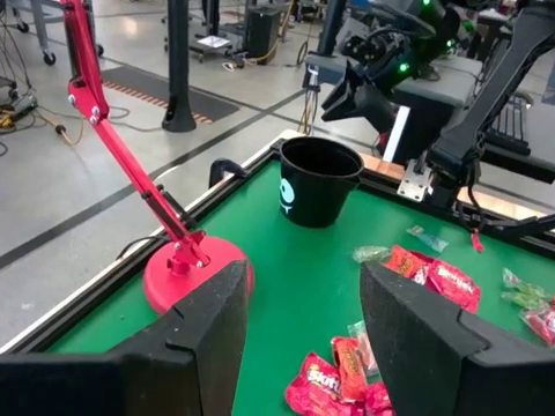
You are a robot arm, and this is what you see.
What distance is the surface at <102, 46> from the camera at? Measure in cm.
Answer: approximately 414.4 centimetres
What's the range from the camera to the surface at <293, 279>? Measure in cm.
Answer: approximately 55.7 centimetres
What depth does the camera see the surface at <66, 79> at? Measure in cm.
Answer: approximately 327.4 centimetres
